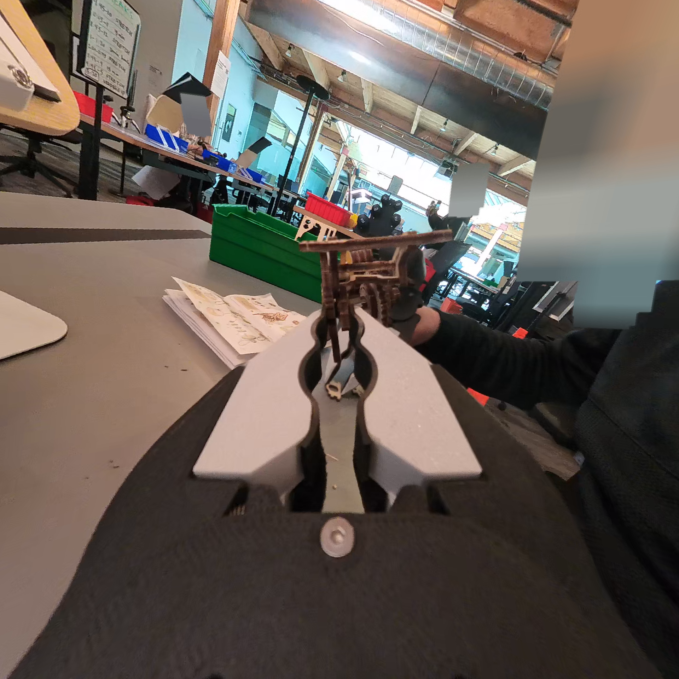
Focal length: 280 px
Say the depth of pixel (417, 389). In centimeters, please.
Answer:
From the lens, pixel (417, 389) is about 8.5 centimeters away.
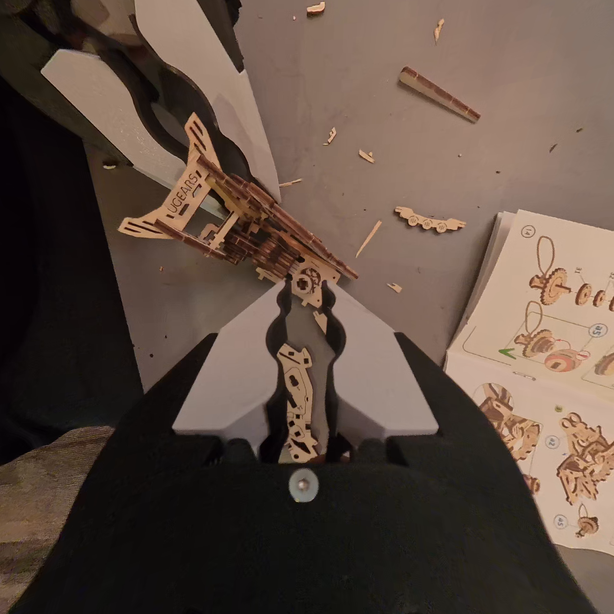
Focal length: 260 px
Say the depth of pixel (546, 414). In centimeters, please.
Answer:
From the lens, pixel (546, 414) is about 14.9 centimeters away.
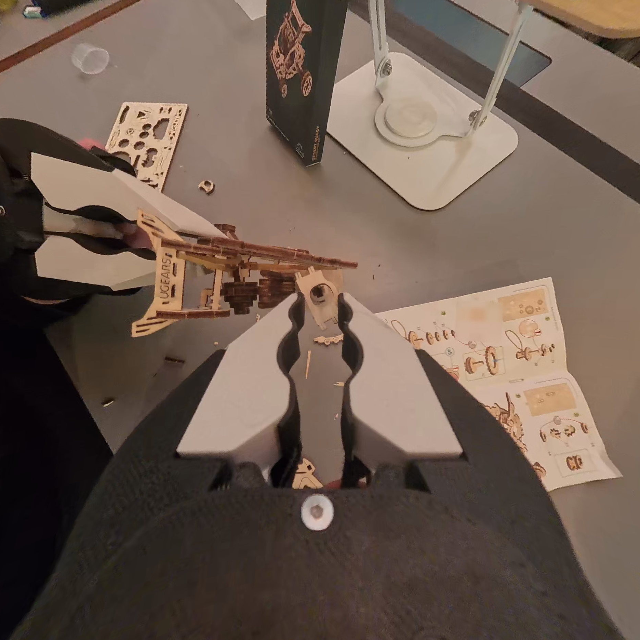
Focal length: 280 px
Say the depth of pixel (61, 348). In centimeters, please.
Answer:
From the lens, pixel (61, 348) is about 28.0 centimeters away.
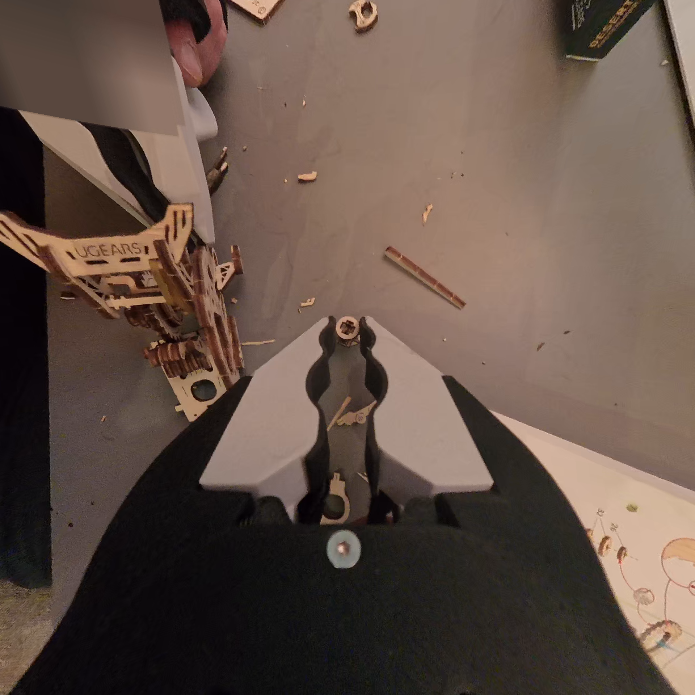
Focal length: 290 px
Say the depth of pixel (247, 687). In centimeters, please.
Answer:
From the lens, pixel (247, 687) is about 3.6 centimeters away.
